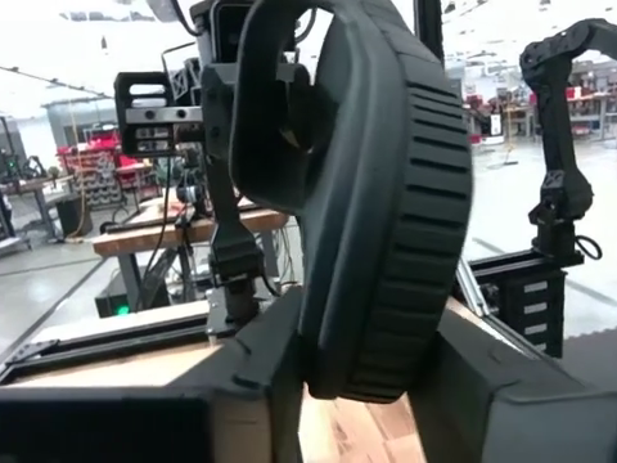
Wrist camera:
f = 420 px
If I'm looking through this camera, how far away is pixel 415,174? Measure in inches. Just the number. 3.0
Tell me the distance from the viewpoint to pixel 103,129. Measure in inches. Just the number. 198.9
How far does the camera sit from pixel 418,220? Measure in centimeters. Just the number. 7.6
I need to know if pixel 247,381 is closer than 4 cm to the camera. No.
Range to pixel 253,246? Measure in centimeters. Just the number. 68.7
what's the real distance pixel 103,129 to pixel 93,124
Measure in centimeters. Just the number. 12.2
